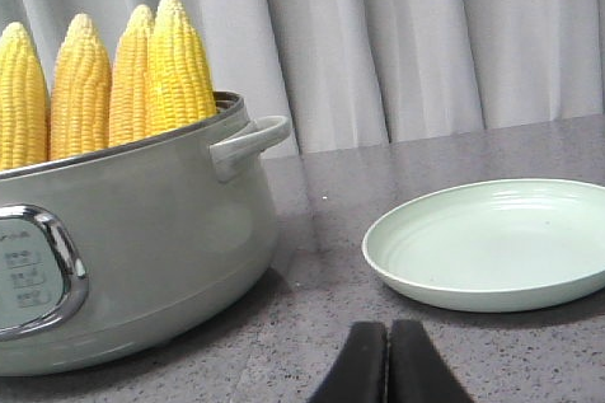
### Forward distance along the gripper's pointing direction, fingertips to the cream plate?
Roughly 320mm.

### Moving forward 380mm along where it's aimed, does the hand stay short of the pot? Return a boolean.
False

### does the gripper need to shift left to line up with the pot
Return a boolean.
True

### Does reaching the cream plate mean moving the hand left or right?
Right.

